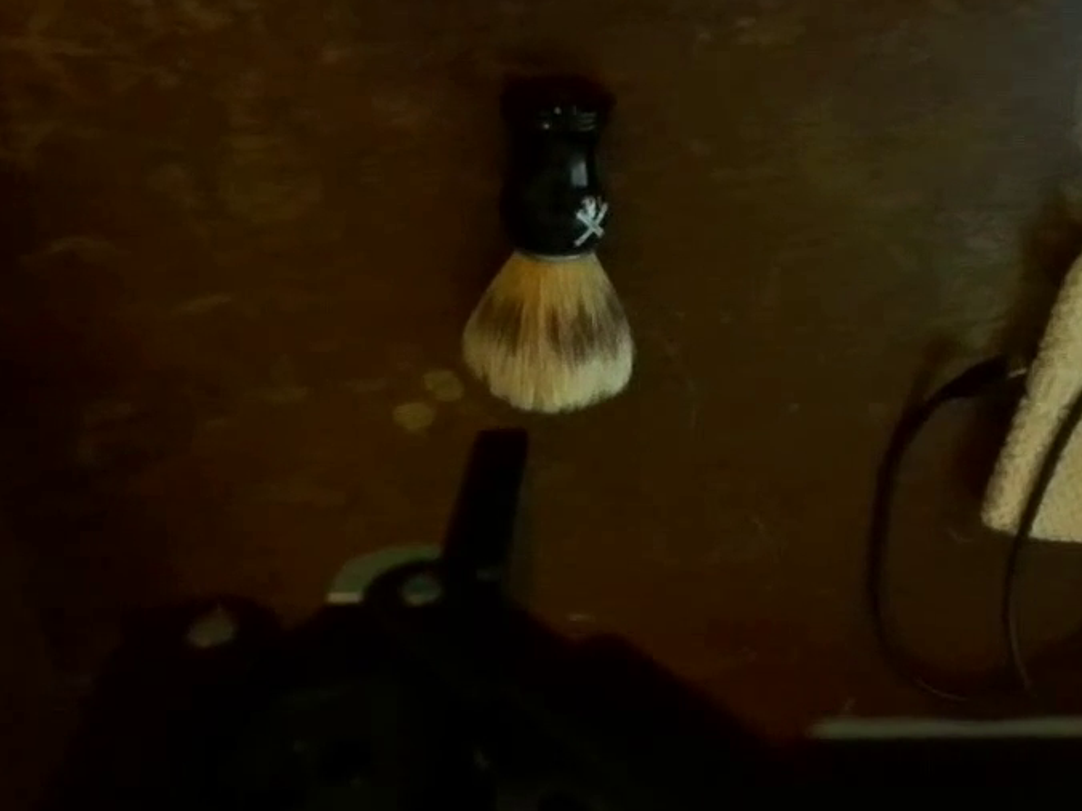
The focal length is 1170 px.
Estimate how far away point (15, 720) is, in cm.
41.4
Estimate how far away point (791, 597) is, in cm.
49.1
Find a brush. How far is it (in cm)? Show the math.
Location: (545, 331)
Edge pixels: (548, 77), (548, 411)
Apparent size = 411 - 77 = 334 px
True size ≈ 10.8 cm
Distance = focal length · true size / apparent size = 1170 · 10.8 / 334 = 37.8 cm
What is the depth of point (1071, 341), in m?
0.413
